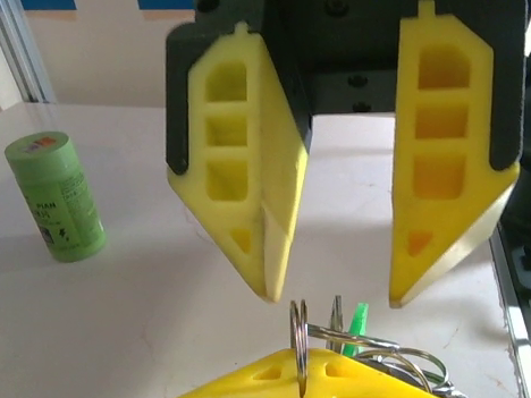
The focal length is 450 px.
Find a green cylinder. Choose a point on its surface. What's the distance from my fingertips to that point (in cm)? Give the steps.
Where the fingertips would meet: at (304, 374), depth ≈ 9.4 cm
Green cylinder: at (42, 160), depth ≈ 34.5 cm
Ahead = object depth − fingertip depth = 34.5 − 9.4 = 25.1 cm
Right of the fingertips ≈ -20.0 cm
Down from the fingertips ≈ -7.2 cm
Straight-line distance = √(ahead² + right² + down²) = √(25.1² + (-20.0)² + (-7.2)²) = 32.9 cm
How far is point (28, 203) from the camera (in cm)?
36.8
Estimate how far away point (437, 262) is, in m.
0.095
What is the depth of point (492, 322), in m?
0.326
